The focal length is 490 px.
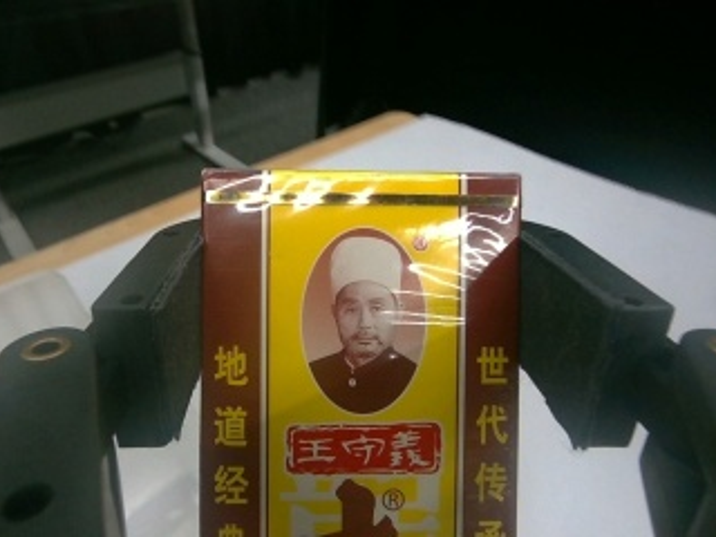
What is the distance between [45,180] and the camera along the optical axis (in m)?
1.733

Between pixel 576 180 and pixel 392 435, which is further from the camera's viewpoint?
pixel 576 180

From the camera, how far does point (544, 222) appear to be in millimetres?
464

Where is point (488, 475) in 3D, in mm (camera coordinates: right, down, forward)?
(25, 39, 94)

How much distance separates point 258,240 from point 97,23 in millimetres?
2101

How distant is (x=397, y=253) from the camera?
93mm

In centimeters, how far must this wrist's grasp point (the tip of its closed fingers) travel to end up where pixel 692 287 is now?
39.5

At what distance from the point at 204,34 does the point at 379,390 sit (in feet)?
8.182

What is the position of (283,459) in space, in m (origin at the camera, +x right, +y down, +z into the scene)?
(-0.014, 0.036, 0.090)

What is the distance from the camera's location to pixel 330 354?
0.091m

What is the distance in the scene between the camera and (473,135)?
0.602 metres

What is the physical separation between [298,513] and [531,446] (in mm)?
229

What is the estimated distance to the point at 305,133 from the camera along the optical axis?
2.108 metres

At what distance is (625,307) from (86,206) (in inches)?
72.31

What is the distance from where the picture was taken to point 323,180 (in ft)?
0.299

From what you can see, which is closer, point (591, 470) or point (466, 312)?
point (466, 312)

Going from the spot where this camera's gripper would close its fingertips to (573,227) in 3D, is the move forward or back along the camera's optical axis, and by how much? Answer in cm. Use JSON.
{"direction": "forward", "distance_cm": 34.7}

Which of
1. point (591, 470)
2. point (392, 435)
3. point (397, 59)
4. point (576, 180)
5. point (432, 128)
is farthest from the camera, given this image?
point (397, 59)

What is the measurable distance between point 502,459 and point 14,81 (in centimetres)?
211.1

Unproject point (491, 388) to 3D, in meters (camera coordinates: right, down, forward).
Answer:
(0.025, 0.023, 0.094)

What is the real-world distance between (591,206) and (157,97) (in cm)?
168.6

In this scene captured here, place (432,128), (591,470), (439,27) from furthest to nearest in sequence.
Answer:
(439,27), (432,128), (591,470)

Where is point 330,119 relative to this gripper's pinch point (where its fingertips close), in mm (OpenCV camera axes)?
(-96, -493, 1467)

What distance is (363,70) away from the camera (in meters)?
1.535

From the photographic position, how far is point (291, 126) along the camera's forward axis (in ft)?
7.080

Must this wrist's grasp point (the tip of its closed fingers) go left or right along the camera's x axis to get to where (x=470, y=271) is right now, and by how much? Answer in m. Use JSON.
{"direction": "right", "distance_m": 0.019}

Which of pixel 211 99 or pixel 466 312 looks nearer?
pixel 466 312
